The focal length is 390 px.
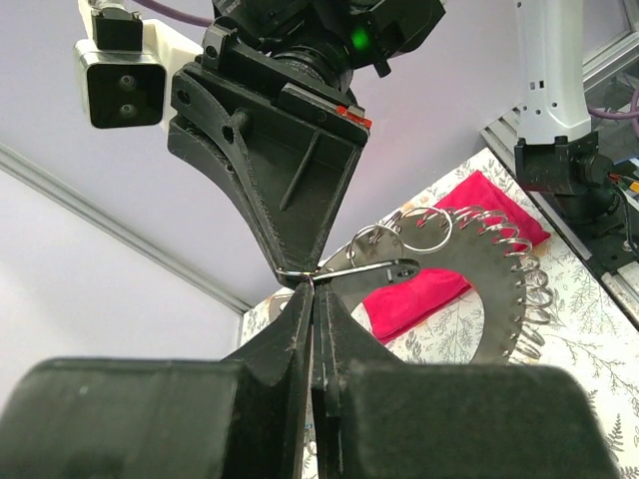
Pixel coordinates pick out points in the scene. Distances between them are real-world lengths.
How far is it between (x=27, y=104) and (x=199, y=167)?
721mm

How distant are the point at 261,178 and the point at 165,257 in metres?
0.836

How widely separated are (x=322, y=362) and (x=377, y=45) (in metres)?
0.252

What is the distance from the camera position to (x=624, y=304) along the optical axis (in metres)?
0.437

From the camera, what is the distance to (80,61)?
19.6 centimetres

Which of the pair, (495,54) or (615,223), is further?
(495,54)

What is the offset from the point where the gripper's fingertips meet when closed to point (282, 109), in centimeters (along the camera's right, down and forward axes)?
(-1.6, -8.7, 4.5)

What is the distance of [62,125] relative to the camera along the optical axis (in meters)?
0.735

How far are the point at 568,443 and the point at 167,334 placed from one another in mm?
907

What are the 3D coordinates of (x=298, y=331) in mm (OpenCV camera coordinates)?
(-6, 21, 95)

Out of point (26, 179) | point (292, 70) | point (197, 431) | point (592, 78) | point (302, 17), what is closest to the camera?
point (197, 431)

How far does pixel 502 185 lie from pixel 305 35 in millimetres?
519

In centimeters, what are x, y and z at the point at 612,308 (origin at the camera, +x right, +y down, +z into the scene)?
(33.6, 7.4, 44.3)

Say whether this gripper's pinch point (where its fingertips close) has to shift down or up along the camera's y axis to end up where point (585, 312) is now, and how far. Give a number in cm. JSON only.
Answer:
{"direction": "down", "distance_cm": 6.3}

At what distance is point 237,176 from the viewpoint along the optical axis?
191 mm

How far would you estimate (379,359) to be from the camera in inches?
3.05

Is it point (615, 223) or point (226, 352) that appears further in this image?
point (226, 352)

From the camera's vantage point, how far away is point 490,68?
71.3 cm

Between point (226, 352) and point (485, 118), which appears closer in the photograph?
point (485, 118)

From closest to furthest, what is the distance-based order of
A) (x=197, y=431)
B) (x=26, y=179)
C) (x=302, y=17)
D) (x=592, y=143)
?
(x=197, y=431), (x=302, y=17), (x=592, y=143), (x=26, y=179)

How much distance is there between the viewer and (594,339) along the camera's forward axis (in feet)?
1.433

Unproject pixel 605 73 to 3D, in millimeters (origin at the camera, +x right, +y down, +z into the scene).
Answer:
(490, -296, 663)

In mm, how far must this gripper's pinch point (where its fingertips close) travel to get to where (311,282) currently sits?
5

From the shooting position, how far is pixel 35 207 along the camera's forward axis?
2.490 feet

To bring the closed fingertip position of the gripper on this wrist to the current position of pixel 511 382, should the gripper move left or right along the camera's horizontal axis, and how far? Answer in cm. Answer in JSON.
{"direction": "right", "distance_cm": 2.0}

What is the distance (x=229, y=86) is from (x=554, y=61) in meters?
0.384

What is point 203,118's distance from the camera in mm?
191
